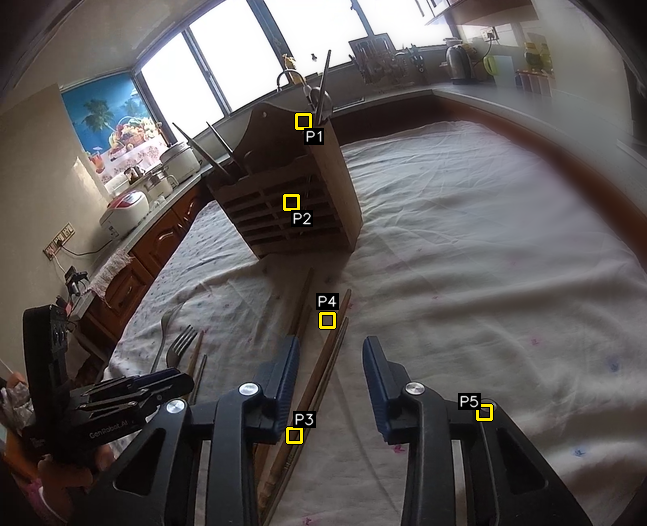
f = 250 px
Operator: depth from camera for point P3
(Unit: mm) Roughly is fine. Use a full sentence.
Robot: The camera is separated from point P3 by 149 mm.
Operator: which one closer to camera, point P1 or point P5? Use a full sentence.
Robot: Looking at point P1 and point P5, the camera sits closer to point P5.
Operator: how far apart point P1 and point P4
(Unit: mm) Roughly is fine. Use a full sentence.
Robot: The estimated distance from point P4 to point P1 is 209 mm.
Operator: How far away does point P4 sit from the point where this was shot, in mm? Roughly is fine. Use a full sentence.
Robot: The distance from the camera to point P4 is 216 mm.
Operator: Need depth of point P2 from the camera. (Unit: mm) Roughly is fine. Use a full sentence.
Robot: From the viewpoint of this photo, point P2 is 247 mm away.
